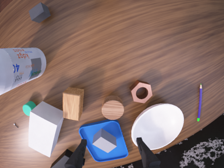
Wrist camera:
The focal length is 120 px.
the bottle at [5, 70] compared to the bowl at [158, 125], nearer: The bottle
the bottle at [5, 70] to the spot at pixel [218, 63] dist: 0.44m
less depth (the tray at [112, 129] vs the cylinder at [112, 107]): The cylinder
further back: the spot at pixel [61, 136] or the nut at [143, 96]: The spot at pixel [61, 136]
